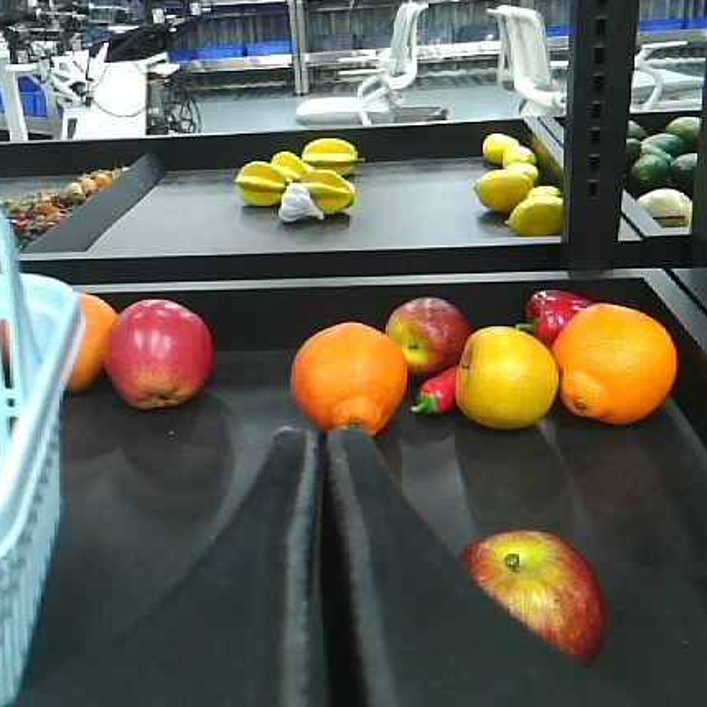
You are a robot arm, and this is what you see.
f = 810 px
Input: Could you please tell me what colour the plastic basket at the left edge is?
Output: The basket is light blue.
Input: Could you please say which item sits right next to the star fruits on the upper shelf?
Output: A white garlic bulb sits right next to the star fruits.
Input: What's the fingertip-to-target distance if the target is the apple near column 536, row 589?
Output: 32.1 cm
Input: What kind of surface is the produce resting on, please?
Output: Black display shelves
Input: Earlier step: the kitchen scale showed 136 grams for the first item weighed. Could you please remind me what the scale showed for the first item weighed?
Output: 136 grams
